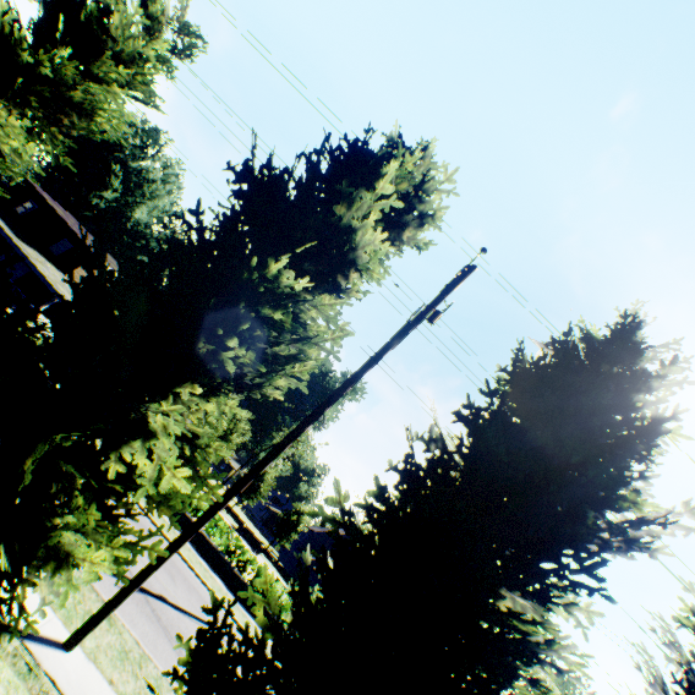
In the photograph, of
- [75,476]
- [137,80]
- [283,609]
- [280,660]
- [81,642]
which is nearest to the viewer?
[75,476]

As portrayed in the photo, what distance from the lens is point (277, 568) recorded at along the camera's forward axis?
161ft

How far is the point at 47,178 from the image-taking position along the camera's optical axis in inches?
2219

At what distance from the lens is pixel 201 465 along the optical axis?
216 inches

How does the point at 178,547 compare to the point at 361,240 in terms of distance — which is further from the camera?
the point at 178,547

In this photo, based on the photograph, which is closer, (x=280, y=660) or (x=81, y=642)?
(x=280, y=660)

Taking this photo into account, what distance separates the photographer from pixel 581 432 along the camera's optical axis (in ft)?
19.8

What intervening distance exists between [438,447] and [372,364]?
3.04m

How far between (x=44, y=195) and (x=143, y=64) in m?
37.5

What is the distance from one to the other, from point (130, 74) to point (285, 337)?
596 centimetres

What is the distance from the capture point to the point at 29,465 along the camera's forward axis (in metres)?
3.50

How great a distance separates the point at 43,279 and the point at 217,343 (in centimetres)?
2984

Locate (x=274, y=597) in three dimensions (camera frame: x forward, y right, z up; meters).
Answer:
(6.23, -1.19, -4.05)

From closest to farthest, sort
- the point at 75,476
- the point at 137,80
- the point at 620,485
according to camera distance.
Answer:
the point at 75,476 < the point at 620,485 < the point at 137,80

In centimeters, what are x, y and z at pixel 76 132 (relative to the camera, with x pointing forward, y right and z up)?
(753, -530, 418)

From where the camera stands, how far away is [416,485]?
6247 millimetres

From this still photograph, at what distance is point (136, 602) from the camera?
992 cm

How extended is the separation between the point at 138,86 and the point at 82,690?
10766 millimetres

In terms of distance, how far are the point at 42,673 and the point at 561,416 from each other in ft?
28.2

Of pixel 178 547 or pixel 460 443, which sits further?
pixel 178 547

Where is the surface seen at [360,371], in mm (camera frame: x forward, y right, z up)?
(9147, 282, -563)

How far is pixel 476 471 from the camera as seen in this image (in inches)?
239

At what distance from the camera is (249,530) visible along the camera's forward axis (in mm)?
44863
